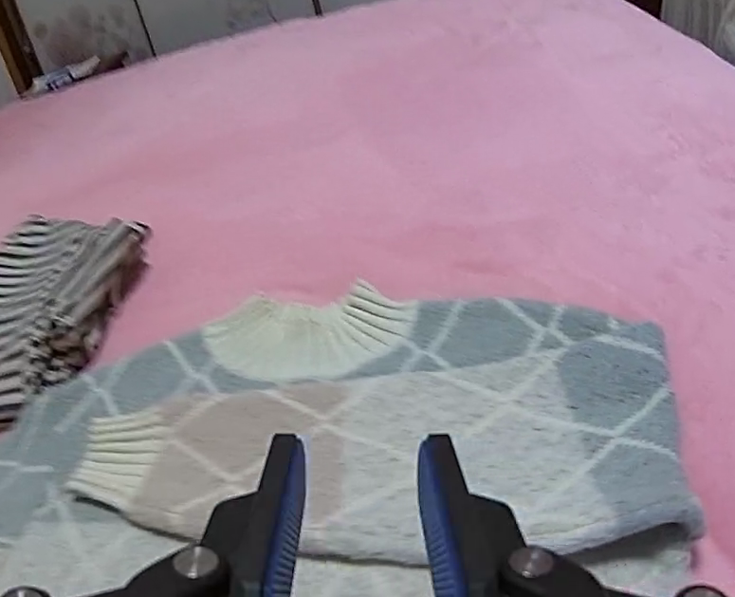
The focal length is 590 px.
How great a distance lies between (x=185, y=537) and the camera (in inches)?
13.40

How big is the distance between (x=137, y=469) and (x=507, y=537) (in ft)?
1.19

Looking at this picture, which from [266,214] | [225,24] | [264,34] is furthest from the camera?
[225,24]

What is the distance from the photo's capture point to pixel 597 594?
6.9 cm

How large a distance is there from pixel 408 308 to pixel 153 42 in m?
2.24

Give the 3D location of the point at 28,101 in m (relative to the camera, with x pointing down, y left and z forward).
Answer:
(-0.652, 1.114, 1.606)

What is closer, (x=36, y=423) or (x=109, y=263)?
(x=36, y=423)

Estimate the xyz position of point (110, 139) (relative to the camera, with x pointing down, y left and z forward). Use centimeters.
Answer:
(-32.1, 51.9, 106.7)

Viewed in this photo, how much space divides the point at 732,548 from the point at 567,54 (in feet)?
2.61

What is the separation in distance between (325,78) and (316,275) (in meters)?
0.60

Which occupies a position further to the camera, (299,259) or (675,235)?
(299,259)

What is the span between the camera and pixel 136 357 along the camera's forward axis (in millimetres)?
474

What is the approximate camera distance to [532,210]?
21.13 inches

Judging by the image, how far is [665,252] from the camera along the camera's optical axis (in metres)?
0.45

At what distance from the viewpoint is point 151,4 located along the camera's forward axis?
6.776 feet

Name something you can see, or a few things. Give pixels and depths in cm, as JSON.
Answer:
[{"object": "folded sleeve", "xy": [215, 451], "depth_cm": 38.1}]

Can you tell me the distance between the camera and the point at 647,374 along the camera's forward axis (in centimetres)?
34.4

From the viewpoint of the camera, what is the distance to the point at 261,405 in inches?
15.91
